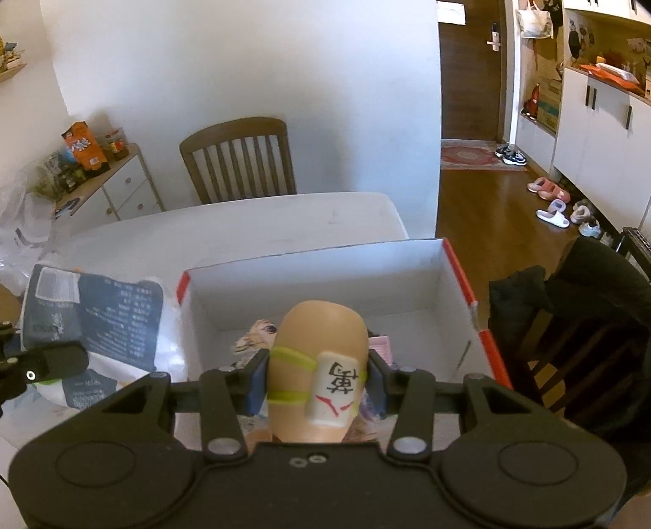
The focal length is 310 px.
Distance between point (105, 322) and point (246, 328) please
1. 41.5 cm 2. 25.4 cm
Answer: 2
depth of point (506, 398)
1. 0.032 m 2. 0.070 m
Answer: 2
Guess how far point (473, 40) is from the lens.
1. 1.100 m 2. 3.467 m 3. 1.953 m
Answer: 3
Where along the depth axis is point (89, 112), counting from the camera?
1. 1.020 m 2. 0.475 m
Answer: 1
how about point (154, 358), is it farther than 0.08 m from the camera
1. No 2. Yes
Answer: 2
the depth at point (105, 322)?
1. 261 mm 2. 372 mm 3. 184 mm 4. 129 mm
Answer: 4
